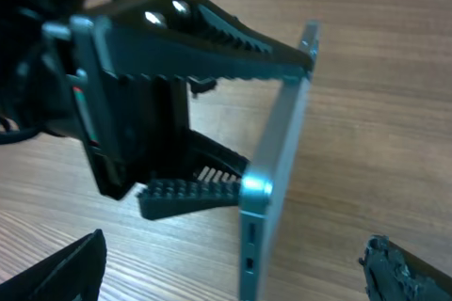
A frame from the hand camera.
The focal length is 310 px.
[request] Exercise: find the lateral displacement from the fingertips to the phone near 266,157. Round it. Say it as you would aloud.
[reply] right one centimetre
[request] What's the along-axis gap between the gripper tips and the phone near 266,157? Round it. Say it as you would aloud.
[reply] one centimetre
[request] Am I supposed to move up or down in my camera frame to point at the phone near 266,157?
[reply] up
